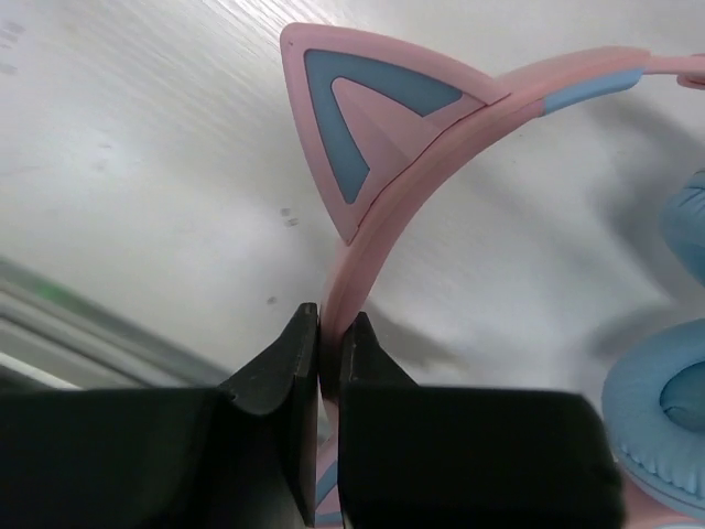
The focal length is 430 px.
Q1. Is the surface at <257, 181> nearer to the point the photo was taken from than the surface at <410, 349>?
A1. yep

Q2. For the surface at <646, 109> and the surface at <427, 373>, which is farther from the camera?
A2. The surface at <427, 373> is further.

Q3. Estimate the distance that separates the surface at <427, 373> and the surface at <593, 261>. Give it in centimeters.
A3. Somewhere around 9.6 centimetres.

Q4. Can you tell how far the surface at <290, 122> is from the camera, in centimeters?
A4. Roughly 17.2 centimetres.

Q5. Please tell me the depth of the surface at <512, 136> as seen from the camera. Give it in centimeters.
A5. About 17.9 centimetres from the camera.

